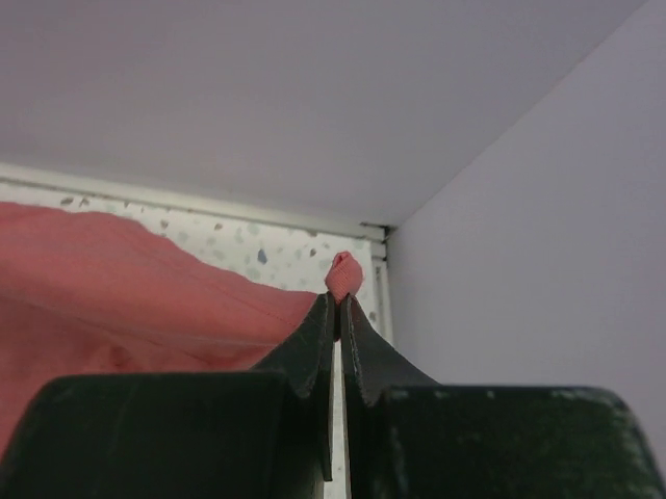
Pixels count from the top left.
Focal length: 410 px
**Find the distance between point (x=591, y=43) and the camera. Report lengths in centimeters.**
It's roughly 37.1 centimeters from the lens.

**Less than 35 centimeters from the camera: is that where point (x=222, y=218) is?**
no

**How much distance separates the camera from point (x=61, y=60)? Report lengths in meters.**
That's 0.360 meters.

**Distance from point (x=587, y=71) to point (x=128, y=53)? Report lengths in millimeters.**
Around 424 millimeters.

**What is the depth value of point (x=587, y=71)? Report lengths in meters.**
The camera is 0.387 meters from point (x=587, y=71).

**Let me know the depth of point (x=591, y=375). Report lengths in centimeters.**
Approximately 34.7 centimeters.

